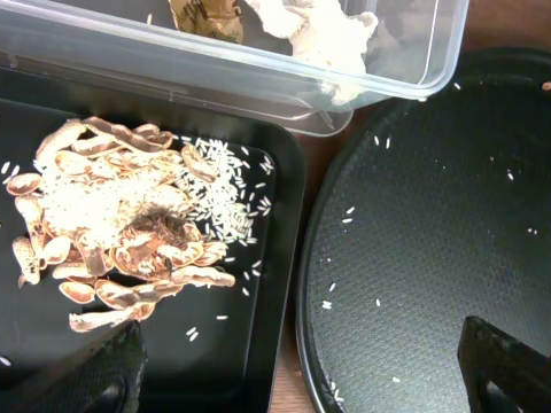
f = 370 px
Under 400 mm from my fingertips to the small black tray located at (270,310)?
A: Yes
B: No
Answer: A: Yes
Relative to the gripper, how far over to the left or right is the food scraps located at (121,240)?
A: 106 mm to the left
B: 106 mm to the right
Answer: A: 106 mm to the left
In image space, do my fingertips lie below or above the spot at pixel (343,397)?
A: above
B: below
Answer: A: above
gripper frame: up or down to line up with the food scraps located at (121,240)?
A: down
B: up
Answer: A: down
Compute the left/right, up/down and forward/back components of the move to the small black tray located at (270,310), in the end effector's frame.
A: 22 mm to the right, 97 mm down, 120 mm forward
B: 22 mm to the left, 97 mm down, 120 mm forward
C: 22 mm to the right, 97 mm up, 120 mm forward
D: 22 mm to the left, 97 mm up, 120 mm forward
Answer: B: 22 mm to the left, 97 mm down, 120 mm forward
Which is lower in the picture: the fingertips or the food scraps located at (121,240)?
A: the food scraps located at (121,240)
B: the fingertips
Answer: B: the fingertips
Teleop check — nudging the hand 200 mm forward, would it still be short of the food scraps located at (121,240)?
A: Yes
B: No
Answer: B: No
